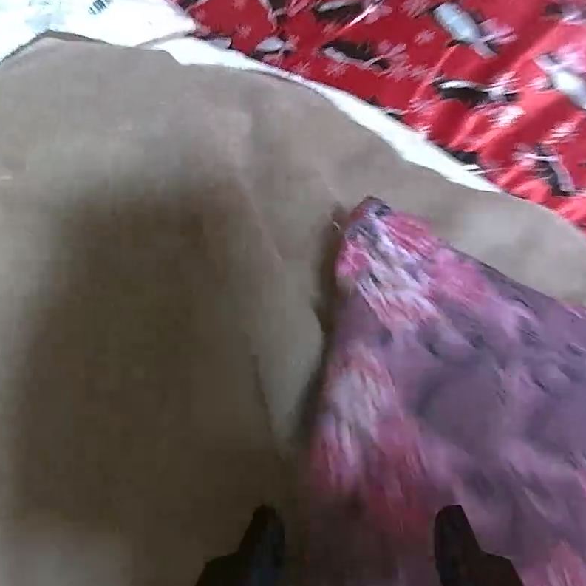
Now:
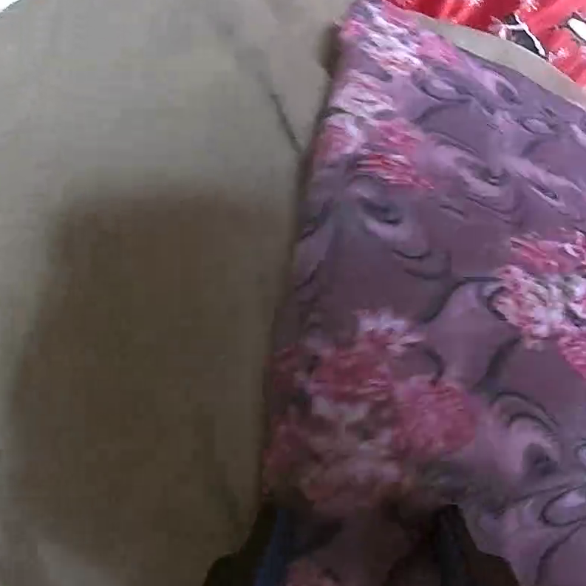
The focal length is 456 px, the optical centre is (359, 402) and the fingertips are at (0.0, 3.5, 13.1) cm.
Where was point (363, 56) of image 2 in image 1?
[364, 307]
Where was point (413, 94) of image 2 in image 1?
[418, 361]
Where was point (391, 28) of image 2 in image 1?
[399, 255]
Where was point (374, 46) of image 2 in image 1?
[376, 284]
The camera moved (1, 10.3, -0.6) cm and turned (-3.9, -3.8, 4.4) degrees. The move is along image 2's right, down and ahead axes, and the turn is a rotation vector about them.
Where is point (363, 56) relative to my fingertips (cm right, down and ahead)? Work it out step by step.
In image 1: (364, 307)
Lens distortion: too large to triangulate
Estimated depth ~ 15.2 cm
Right of the camera ~ 0.2 cm
Down from the camera ~ -14.6 cm
From the fingertips = (right, down, depth) - fingertips = (0.2, -14.6, 15.2) - (0.0, 3.5, 13.1) = (0.2, -18.1, 2.1) cm
Would the fingertips close on that exact spot? no
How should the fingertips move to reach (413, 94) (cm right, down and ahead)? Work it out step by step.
In image 1: (418, 361)
Lens distortion: too large to triangulate
Estimated depth ~ 15.3 cm
Right of the camera ~ 2.2 cm
Down from the camera ~ -12.5 cm
From the fingertips = (right, down, depth) - fingertips = (2.2, -12.5, 15.3) - (0.0, 3.5, 13.1) = (2.2, -16.0, 2.2) cm
Would the fingertips close on that exact spot? no
